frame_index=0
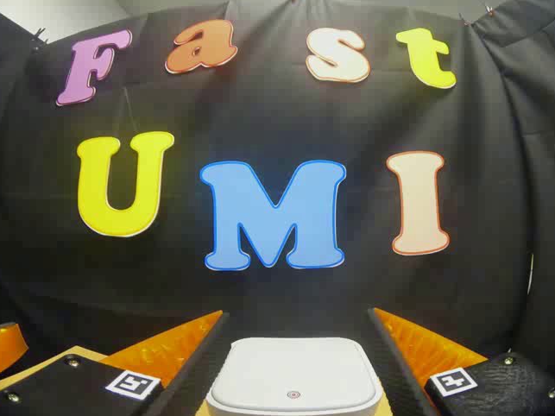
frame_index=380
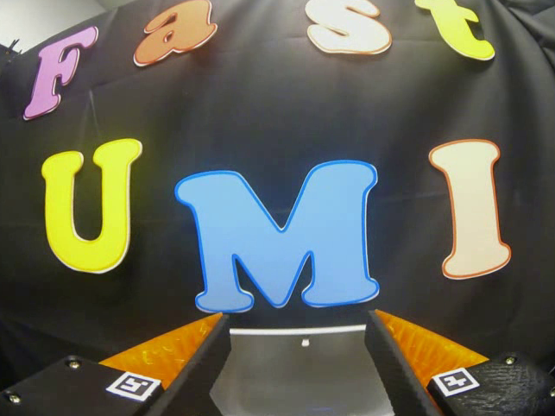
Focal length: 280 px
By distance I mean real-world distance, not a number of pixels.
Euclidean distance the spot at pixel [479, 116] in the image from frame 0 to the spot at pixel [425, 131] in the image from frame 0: 223 millimetres
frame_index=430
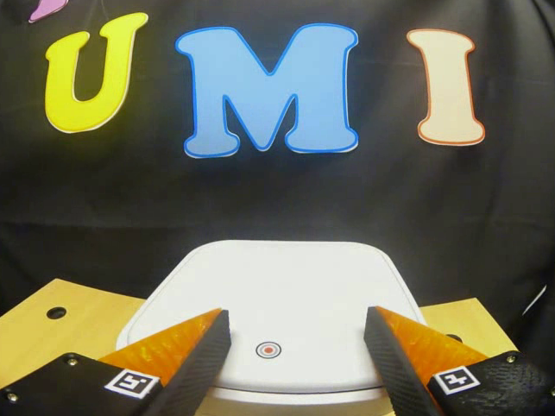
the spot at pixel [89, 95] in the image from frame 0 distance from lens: 642 millimetres
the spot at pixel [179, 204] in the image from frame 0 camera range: 642 millimetres
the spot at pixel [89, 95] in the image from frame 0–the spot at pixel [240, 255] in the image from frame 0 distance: 724 millimetres
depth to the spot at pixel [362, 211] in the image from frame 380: 447 millimetres
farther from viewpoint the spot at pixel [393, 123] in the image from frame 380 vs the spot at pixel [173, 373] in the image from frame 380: The spot at pixel [393, 123] in the image from frame 380
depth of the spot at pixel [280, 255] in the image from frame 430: 274 millimetres
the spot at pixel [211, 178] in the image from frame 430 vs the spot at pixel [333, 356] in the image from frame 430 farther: The spot at pixel [211, 178] in the image from frame 430
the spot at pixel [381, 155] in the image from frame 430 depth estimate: 490 millimetres
